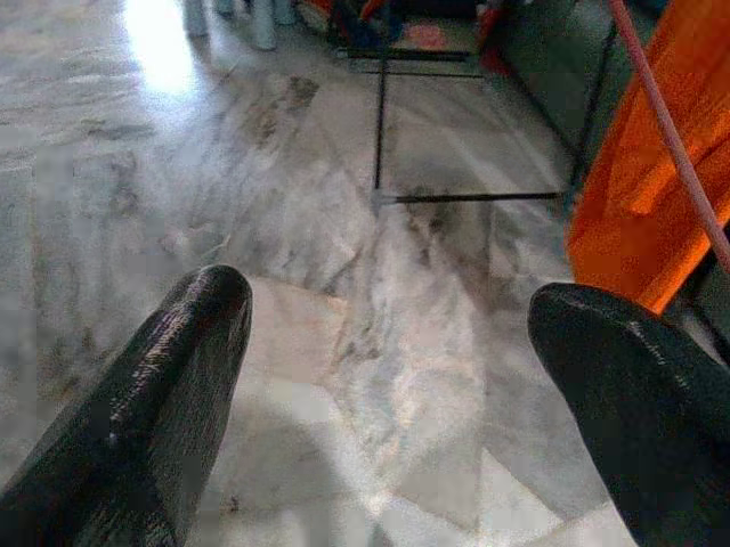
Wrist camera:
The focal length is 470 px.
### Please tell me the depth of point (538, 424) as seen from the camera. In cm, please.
84.4 centimeters.

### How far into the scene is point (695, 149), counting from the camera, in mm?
571 millimeters.

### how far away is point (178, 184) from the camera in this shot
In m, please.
1.085 meters.

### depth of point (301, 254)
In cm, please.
100.2 centimeters.

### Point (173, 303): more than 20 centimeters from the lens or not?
No.

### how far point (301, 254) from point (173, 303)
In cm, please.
93.1 centimeters.

